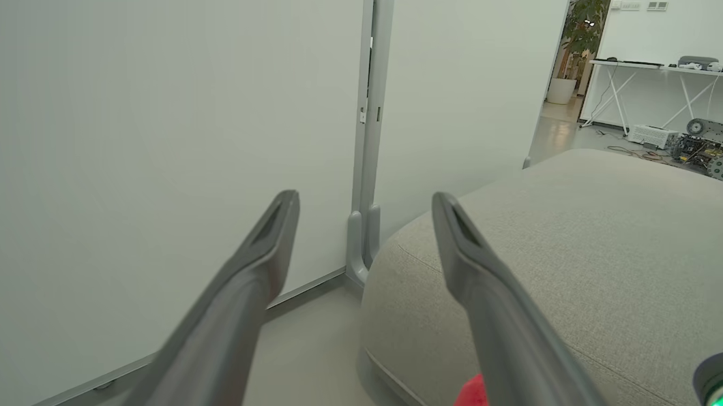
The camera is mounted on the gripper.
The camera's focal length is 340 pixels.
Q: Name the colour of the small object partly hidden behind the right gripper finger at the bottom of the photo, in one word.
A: Red
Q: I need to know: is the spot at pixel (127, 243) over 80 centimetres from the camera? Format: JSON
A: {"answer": false}
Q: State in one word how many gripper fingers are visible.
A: Two
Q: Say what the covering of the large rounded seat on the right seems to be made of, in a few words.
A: Woven fabric
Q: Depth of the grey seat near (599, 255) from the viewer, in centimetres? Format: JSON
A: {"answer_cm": 49.1}
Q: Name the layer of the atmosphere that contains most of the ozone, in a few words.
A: The stratosphere
